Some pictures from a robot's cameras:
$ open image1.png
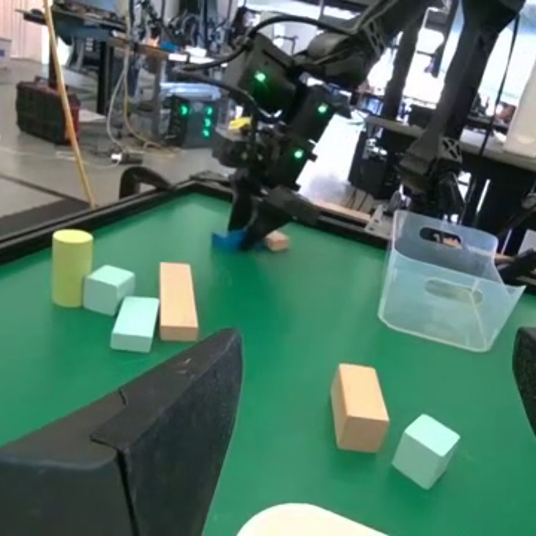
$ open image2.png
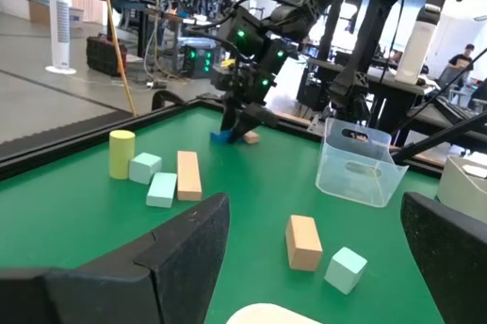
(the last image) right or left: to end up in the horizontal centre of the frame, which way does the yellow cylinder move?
right
